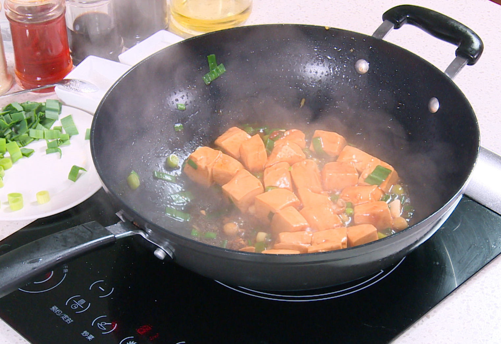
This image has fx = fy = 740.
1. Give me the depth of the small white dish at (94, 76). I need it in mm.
685
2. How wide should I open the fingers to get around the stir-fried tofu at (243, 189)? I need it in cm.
3.0
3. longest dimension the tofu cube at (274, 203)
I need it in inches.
1.4
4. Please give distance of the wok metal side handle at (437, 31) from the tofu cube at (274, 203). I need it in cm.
20.6
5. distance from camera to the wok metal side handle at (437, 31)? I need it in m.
0.634
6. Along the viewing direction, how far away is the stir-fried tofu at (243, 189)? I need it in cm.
61.7
